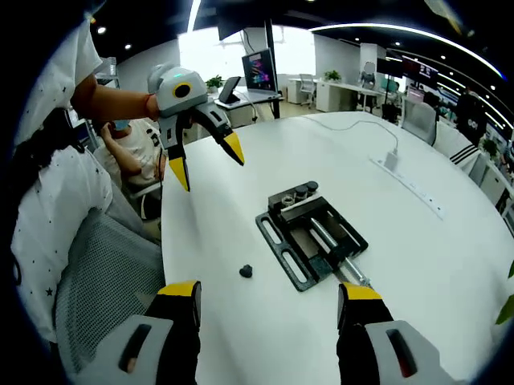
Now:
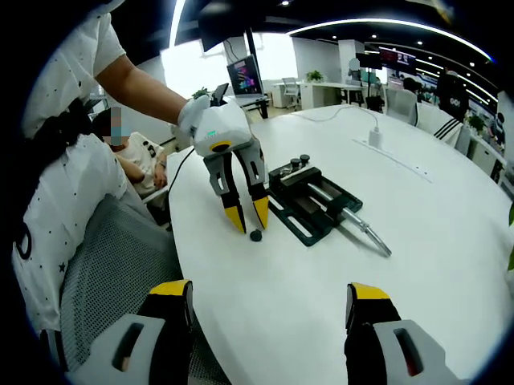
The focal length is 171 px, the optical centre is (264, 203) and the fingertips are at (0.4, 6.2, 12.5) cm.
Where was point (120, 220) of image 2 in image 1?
[105, 236]
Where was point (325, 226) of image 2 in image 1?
[322, 273]
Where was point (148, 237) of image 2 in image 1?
[135, 251]
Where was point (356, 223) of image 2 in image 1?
[356, 277]
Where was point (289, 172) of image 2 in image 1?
[292, 202]
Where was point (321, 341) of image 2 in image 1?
out of view
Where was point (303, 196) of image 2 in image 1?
[303, 230]
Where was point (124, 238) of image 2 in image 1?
[109, 256]
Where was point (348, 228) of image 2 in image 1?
[348, 277]
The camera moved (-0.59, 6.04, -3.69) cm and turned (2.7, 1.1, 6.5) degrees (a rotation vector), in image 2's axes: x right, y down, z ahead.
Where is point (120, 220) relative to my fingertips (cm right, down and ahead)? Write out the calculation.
Match in image 1: (105, 236)
Lens distortion: too large to triangulate
Depth ≈ 20.6 cm
Right of the camera ≈ -23.5 cm
Down from the camera ≈ 2.7 cm
Offset = (right, down, depth) − fingertips = (-23.5, 2.7, 20.6) − (0.4, 6.2, 12.5) = (-23.9, -3.5, 8.1) cm
Between the fingers? no
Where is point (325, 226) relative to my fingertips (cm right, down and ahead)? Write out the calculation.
Match in image 1: (322, 273)
Lens distortion: too large to triangulate
Depth ≈ 23.5 cm
Right of the camera ≈ 8.9 cm
Down from the camera ≈ 3.4 cm
Offset = (right, down, depth) − fingertips = (8.9, 3.4, 23.5) − (0.4, 6.2, 12.5) = (8.5, -2.8, 11.0) cm
Between the fingers? no
